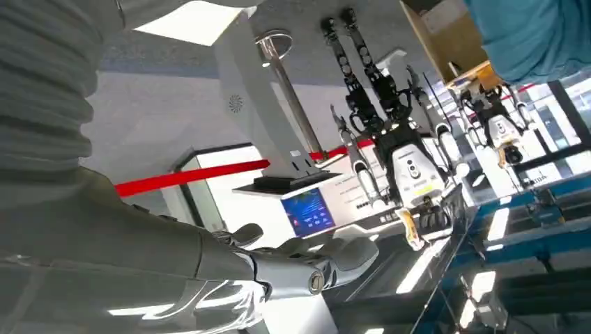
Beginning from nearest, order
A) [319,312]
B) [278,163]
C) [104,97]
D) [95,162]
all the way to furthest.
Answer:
[278,163], [104,97], [95,162], [319,312]

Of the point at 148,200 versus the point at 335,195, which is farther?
the point at 335,195

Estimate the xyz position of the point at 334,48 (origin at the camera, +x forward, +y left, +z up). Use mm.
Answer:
(2117, -273, 854)

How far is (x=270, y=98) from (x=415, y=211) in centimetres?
122.6

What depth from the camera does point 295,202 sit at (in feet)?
23.314

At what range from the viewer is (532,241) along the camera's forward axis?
3336mm

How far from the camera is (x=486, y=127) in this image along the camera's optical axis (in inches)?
144.87

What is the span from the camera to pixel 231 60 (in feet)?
4.729

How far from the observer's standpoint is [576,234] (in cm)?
312.9

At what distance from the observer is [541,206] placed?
3.394 metres

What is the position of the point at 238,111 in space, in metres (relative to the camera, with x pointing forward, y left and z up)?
(1.460, 0.281, 0.280)

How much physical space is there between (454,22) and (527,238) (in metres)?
2.549

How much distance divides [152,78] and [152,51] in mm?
246

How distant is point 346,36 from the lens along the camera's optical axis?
7.290 ft

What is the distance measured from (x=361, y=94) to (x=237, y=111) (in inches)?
40.19

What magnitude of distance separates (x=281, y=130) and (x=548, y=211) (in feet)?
11.610

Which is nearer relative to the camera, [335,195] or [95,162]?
[95,162]

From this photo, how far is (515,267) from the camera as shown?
3.283m

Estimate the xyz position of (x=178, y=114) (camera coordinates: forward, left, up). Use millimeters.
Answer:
(2425, 951, 444)

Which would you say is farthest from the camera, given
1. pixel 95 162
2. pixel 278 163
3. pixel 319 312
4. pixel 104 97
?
pixel 319 312

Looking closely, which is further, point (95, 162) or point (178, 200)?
point (178, 200)

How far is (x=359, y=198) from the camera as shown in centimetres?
694.2

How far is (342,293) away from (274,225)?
67.61 inches
